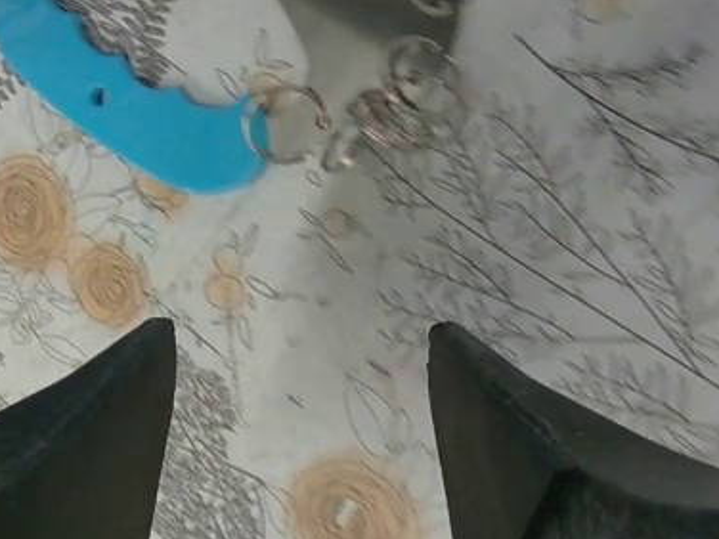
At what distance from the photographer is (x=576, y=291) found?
19.4 cm

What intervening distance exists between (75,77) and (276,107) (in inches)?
2.76

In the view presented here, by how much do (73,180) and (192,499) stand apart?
0.360 feet

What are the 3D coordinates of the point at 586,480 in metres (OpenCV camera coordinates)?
(0.022, 0.021, 0.076)

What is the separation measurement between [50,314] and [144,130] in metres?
0.072

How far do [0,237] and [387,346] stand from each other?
0.459 ft

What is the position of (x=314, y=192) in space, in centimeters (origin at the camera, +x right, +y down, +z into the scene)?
(-1.3, -2.2, 21.2)

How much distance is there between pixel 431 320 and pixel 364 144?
0.051 meters

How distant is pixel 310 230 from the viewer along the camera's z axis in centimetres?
21.4

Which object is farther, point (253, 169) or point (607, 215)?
point (253, 169)

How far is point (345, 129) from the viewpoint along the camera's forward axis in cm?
20.7

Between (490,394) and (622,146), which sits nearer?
(490,394)

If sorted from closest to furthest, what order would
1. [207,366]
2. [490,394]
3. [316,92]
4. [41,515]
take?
[41,515] → [490,394] → [316,92] → [207,366]

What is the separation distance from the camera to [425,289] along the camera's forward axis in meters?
0.206

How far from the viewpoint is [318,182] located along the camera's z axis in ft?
0.694

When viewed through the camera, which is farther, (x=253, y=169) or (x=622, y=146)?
(x=253, y=169)

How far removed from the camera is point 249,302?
222 mm

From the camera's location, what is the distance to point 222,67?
0.216 m

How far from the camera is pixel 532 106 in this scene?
0.192m

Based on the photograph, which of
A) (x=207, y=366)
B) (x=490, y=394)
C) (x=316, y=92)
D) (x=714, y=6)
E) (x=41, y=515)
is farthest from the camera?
(x=207, y=366)

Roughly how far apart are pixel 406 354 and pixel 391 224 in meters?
0.036

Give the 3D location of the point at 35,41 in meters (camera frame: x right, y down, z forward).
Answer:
(-0.105, -0.074, 0.233)

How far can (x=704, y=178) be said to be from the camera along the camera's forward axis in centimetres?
18.2
